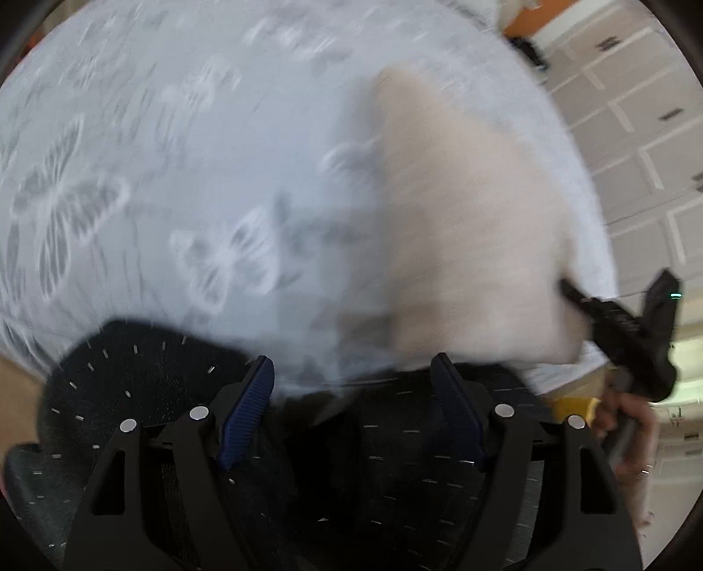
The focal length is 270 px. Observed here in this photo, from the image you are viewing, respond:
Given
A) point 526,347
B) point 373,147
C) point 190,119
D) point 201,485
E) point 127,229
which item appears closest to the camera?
point 201,485

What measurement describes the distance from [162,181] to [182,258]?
61mm

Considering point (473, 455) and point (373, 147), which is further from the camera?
point (373, 147)

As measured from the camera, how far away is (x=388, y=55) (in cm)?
29.2

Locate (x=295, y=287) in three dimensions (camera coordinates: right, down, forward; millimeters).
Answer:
(-35, 2, 170)

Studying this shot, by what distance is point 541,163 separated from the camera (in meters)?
0.416

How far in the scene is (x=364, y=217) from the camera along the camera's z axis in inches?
7.94

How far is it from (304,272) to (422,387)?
110 millimetres

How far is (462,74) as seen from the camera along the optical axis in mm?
382

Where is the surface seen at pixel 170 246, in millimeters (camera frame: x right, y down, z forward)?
(-113, -24, 142)

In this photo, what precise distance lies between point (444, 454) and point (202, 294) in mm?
173

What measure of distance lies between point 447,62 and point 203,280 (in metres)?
0.569

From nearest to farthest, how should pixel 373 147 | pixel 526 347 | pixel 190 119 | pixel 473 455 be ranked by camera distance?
pixel 473 455 < pixel 190 119 < pixel 526 347 < pixel 373 147

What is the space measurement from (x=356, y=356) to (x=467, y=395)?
10.0cm

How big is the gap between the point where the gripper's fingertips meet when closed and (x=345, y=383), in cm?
5.1

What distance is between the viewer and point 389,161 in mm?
217

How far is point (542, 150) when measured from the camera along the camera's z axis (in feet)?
1.471

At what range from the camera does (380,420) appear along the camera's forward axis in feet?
0.504

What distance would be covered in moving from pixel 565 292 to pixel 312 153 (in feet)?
0.925

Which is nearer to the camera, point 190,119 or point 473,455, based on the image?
point 473,455

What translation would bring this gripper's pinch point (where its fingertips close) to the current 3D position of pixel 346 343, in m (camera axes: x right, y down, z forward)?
(-0.003, 0.003, 0.046)

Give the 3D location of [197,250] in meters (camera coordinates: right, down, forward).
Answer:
(-0.096, -0.022, 0.149)

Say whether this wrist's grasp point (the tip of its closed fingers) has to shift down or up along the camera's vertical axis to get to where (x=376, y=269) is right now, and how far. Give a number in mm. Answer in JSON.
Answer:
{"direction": "up", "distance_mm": 46}

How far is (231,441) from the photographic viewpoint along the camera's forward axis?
0.067 meters

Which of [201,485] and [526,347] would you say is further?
[526,347]

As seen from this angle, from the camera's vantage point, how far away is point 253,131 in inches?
7.19

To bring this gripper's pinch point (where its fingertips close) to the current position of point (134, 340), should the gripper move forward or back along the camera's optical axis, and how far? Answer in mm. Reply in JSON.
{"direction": "back", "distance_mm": 30}
